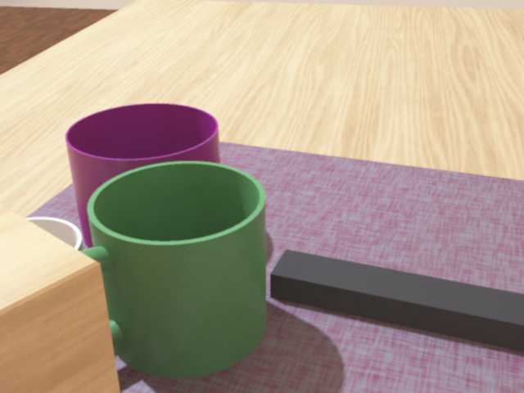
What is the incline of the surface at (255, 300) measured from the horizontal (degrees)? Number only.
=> 89
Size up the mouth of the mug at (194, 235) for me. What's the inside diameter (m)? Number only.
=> 0.068
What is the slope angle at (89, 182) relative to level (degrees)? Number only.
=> 90
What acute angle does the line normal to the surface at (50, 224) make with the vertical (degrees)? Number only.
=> 89
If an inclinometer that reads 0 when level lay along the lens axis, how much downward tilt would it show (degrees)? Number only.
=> 28
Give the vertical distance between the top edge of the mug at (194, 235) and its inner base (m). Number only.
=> 0.060
